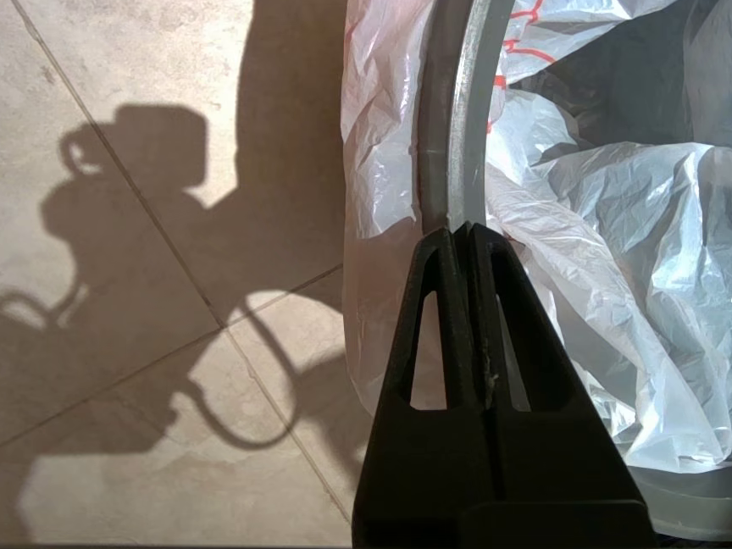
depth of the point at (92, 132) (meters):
0.365
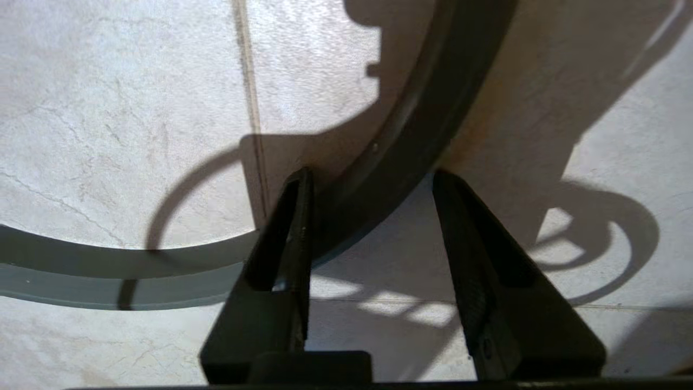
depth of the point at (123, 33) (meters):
0.095
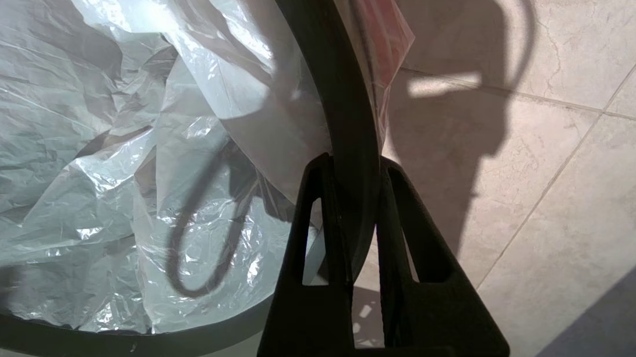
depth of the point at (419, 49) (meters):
0.351
